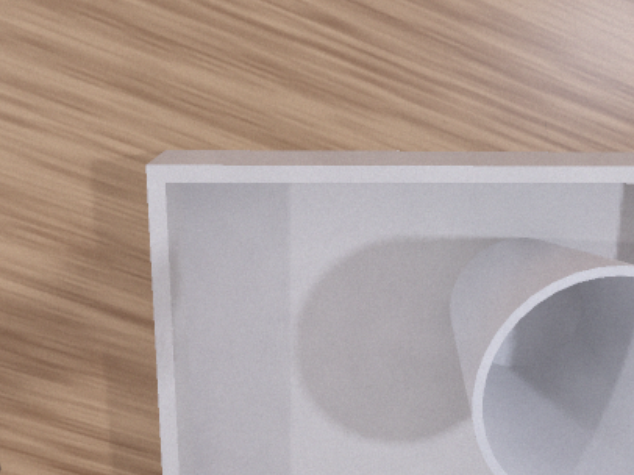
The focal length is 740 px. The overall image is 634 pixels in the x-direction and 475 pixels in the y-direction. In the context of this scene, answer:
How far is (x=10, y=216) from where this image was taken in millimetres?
285

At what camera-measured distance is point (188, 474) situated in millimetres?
292

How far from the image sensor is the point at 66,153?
281 mm

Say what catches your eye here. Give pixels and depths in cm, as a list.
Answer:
- cup [587,375]: 27.9 cm
- tray [366,372]: 30.3 cm

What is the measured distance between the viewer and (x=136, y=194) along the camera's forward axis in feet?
0.936

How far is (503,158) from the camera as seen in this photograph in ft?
0.874

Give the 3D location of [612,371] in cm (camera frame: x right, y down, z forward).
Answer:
(11.0, 5.0, 26.9)

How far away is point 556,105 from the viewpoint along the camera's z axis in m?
0.284

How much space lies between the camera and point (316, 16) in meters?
0.273

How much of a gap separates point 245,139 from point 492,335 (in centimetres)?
12.3

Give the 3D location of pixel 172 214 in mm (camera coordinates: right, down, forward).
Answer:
(-49, -8, 258)

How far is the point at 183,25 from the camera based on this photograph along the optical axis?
0.272 meters
